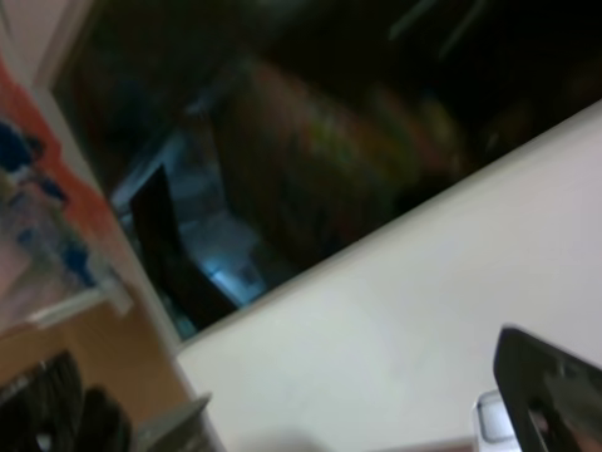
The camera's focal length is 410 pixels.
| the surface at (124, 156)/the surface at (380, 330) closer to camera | the surface at (380, 330) |
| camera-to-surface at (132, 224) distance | 126.5 cm |
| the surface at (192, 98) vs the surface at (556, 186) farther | the surface at (192, 98) |
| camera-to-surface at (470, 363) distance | 67.9 cm |
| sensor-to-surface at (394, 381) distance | 76.2 cm |
